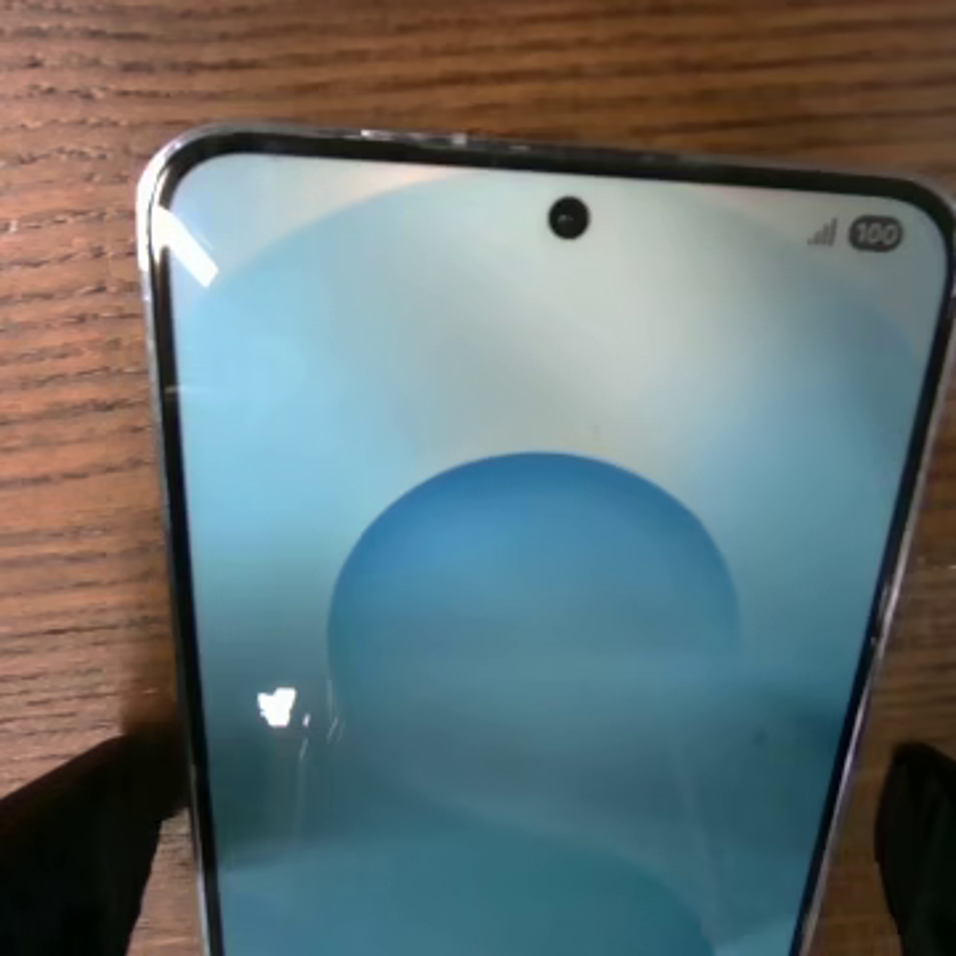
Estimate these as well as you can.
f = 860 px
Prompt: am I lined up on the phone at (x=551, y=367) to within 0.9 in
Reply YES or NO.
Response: NO.

